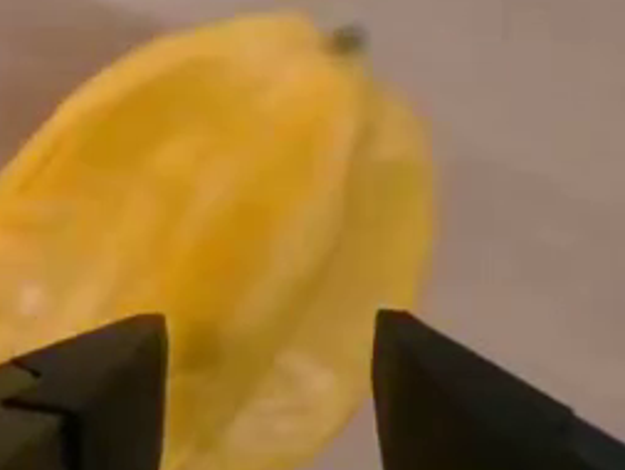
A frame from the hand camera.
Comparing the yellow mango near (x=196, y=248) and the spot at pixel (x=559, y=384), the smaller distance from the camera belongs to the yellow mango near (x=196, y=248).
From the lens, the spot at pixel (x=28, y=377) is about 7.5 centimeters away.
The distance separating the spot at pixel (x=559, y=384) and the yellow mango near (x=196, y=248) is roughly 11.3 centimeters.
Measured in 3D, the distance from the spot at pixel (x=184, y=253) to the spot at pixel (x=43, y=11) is 6.7 centimeters.
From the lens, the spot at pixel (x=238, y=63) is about 12.9 centimeters away.
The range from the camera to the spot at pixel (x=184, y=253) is 12.4 centimeters.
